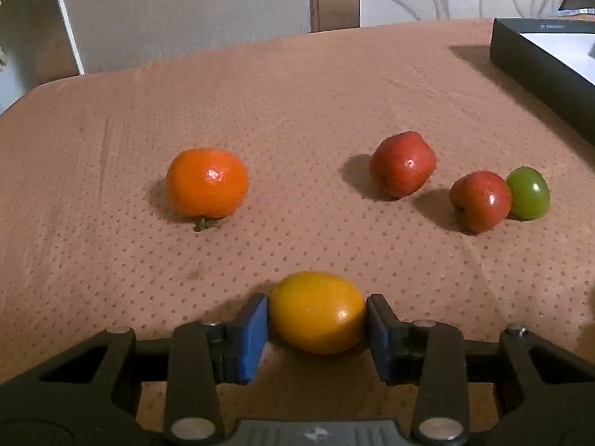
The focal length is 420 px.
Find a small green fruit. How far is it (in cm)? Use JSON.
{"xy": [528, 193], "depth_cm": 19.8}
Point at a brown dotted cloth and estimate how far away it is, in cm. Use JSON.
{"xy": [95, 169], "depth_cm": 25.8}
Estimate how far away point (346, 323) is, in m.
0.138
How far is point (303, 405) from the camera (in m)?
0.144
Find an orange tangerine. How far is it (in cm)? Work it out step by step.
Position in the image: (207, 183)
Edge pixels: (166, 187), (248, 180)
Size in pixels = sqrt((248 - 166)^2 + (187 - 180)^2) = 82 px
True size: about 4.2 cm
Distance = focal length * true size / size in pixels = 420 * 4.2 / 82 = 21.5 cm
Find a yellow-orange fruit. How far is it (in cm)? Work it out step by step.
Position in the image: (318, 312)
Edge pixels: (312, 354), (320, 272)
Size in pixels = sqrt((320 - 312)^2 + (354 - 272)^2) = 82 px
True size: about 2.9 cm
Distance = focal length * true size / size in pixels = 420 * 2.9 / 82 = 14.9 cm
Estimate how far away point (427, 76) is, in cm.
33.3
